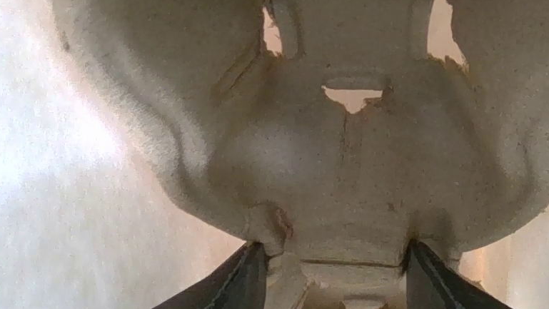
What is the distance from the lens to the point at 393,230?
0.447 ft

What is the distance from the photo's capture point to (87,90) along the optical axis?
8.95 inches

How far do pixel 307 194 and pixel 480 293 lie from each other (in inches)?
2.43

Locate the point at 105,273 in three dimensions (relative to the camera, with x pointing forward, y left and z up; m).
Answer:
(0.260, 0.090, -0.065)

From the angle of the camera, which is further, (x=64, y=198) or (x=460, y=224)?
(x=64, y=198)

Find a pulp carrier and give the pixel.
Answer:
(348, 149)

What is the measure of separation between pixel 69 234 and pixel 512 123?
0.227 meters

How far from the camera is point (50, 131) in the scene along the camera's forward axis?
0.784 feet

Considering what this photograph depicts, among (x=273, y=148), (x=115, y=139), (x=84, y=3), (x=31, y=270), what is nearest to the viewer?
(x=84, y=3)

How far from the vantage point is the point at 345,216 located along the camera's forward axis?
0.456ft

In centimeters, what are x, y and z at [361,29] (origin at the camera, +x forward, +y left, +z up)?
(12.8, -2.4, 3.4)

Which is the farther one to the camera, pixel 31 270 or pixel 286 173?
pixel 31 270

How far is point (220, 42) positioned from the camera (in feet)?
0.407

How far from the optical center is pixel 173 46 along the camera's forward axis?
0.115m

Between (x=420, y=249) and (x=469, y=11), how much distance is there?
65 millimetres

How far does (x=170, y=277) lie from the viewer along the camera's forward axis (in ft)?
0.820

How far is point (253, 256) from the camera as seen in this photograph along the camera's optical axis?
126 mm
